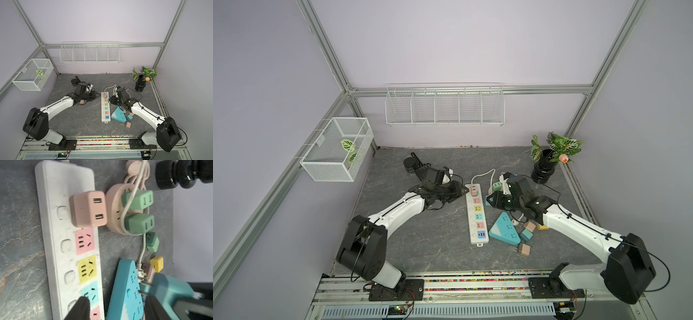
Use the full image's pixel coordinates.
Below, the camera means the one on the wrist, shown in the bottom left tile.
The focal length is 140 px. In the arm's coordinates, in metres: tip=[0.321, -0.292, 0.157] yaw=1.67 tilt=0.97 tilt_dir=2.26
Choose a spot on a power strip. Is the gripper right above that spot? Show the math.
Power strip: pixel (53, 189)
Where the gripper would land: (35, 267)
Gap right in the picture ≈ 0.007 m
Gap up in the picture ≈ 0.092 m
Picture right, in the arm's axes = (cos(yaw), sin(yaw)) = (cos(1.67), sin(1.67)) = (-0.099, 0.995)
Picture up, in the arm's axes = (-sin(yaw), cos(yaw)) = (-0.995, -0.099)
Move = gap right × picture right + gap up × picture up = 0.007 × (-0.099, 0.995) + 0.092 × (-0.995, -0.099) = (-0.092, -0.002) m
Goal = tip + move = (0.321, -0.292) + (-0.092, -0.002) = (0.229, -0.294) m
Length of the move = √((-0.092)² + (-0.002)²) = 0.092 m
Lined up (within 0.02 m)? 0.092 ≥ 0.02, so no
